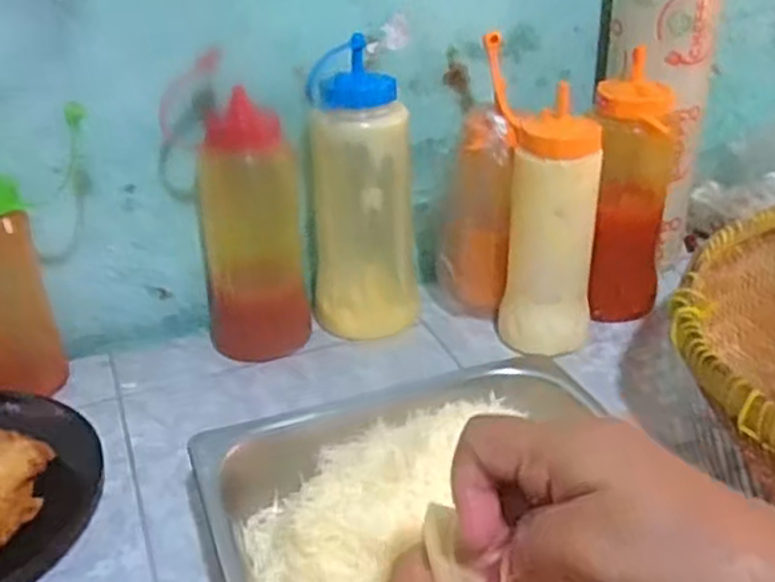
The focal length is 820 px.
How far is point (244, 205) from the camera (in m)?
0.638
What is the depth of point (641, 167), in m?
0.661
